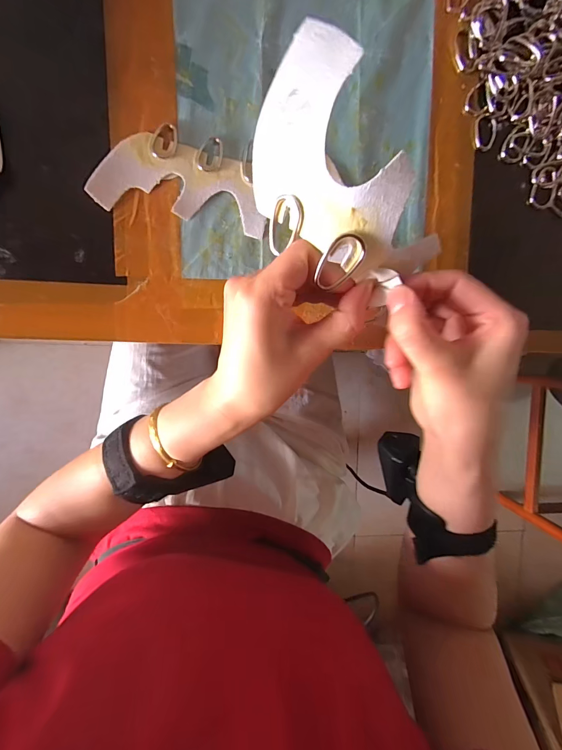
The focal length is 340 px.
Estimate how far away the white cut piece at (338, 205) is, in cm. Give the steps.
Opposite edges: (288, 47), (379, 306)
Physical size ~ 14.2 cm
Size in the image = sqrt((379 - 288)**2 + (306 - 47)**2) = 275 px
Distance = focal length * physical size / size in the image = 340 * 14.2 / 275 = 17.6 cm
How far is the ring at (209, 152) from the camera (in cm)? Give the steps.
Opposite edges: (210, 137), (210, 172)
Physical size ~ 2.7 cm
Size in the image = 172 - 137 = 35 px
Distance = focal length * physical size / size in the image = 340 * 2.7 / 35 = 26.2 cm
